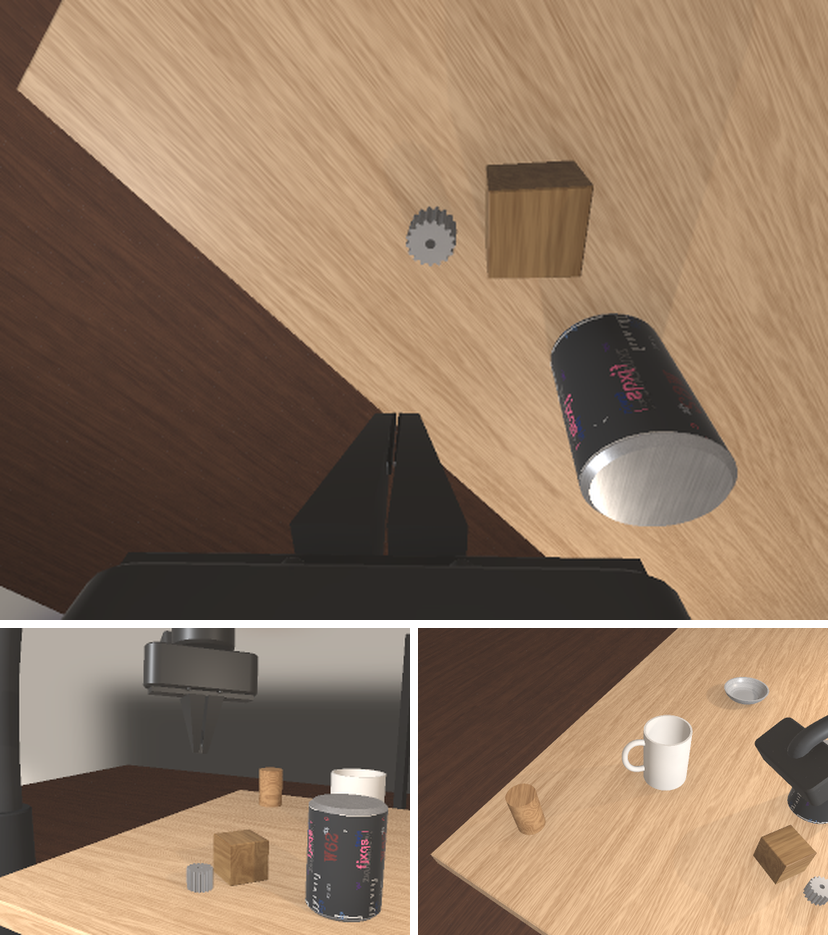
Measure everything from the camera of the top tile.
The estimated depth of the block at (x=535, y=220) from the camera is 8 in.
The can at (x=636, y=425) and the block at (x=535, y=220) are 4 in apart.
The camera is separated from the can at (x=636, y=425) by 8 in.
